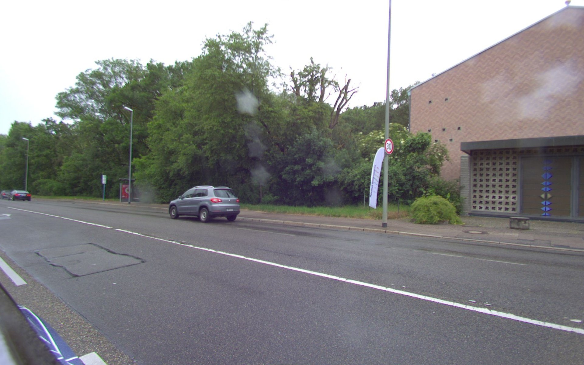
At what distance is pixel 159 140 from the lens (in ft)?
103

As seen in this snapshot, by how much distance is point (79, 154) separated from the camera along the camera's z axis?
2147 inches

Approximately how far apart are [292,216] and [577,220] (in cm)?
1333

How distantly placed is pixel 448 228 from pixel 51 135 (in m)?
69.8

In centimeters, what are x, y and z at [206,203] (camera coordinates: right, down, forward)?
(-367, 97, 1379)

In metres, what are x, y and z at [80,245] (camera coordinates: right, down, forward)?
(-5.45, 1.63, 7.97)

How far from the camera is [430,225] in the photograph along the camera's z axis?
1250cm

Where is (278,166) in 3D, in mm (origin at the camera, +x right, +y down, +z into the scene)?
(-619, -986, 20744)

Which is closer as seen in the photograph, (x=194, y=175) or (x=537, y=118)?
(x=537, y=118)

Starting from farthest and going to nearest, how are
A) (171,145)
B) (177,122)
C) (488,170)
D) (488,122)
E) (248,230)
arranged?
(177,122) > (171,145) > (488,122) > (488,170) > (248,230)

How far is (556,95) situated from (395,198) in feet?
37.4

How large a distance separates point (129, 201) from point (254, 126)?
2507 cm

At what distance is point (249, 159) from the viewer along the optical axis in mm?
23083

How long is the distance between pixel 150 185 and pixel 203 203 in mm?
22542

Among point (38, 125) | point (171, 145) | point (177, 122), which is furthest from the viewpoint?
point (38, 125)

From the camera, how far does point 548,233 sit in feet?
33.1

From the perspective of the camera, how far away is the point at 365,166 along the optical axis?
18.9m

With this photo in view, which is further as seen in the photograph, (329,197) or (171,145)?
(171,145)

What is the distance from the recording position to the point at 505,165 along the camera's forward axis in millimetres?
16512

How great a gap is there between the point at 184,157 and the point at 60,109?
3255 cm

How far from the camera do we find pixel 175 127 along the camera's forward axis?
2994 centimetres

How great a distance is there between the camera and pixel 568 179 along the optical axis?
15.0 m

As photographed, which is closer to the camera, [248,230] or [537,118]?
[248,230]
